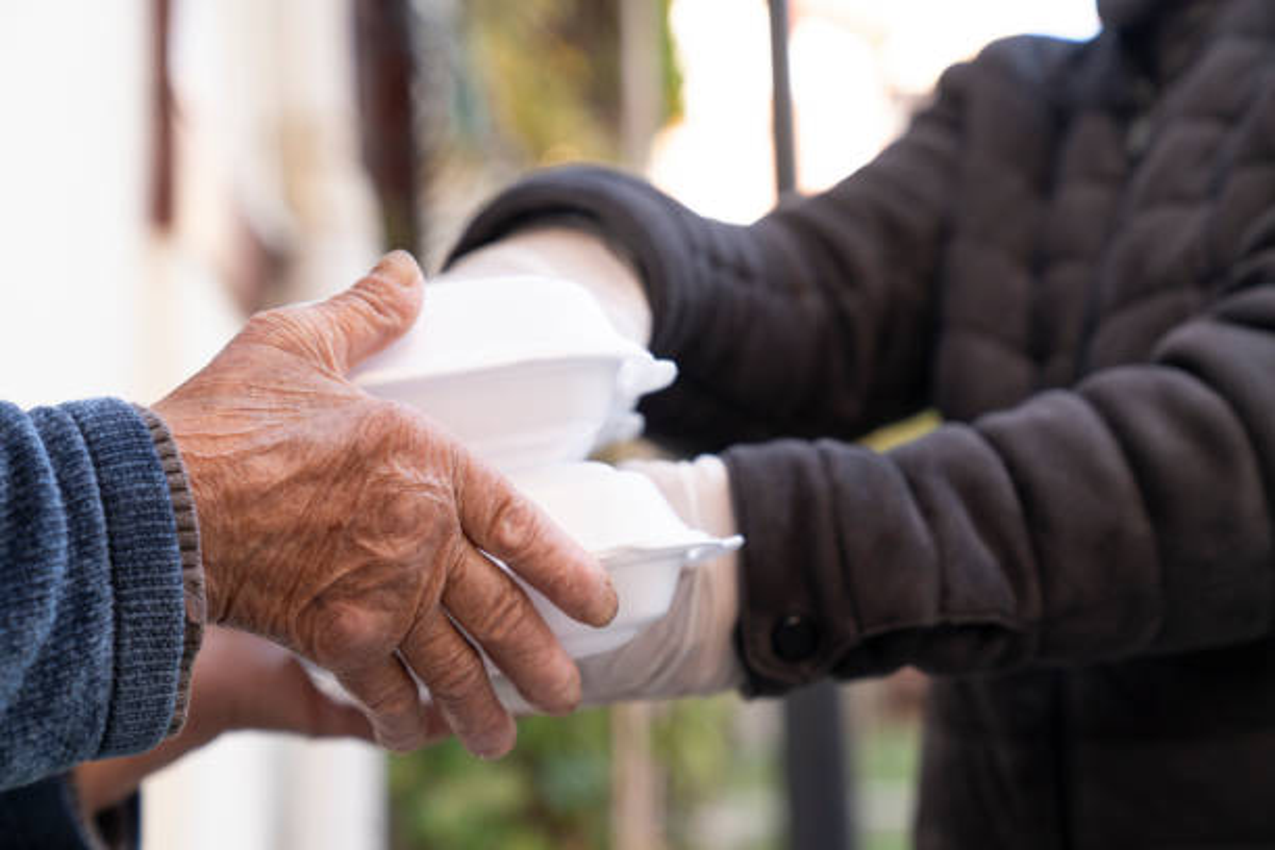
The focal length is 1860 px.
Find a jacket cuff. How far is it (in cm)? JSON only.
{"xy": [186, 557], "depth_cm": 68.8}
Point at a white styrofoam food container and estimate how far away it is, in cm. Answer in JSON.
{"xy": [615, 546], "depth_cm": 78.0}
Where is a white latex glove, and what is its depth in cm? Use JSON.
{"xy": [692, 607], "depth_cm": 83.7}
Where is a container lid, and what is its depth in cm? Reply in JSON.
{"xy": [498, 330], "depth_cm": 80.2}
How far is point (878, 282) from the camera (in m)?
1.08
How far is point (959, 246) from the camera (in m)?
1.07
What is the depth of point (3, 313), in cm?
117.9
